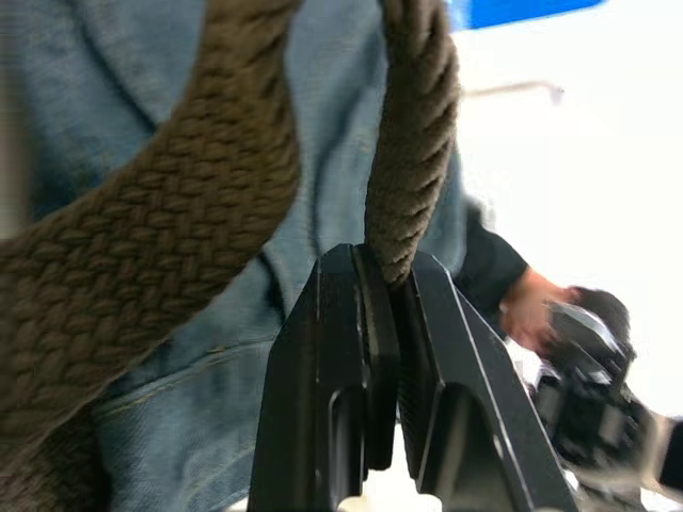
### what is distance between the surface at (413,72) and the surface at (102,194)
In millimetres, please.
Around 60 mm

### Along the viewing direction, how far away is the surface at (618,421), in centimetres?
Around 24.5 cm

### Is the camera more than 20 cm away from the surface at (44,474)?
Nope

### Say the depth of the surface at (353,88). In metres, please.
Around 0.215 m

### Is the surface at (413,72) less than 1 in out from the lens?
Nope

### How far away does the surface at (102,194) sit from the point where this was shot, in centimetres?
Around 7.9 cm

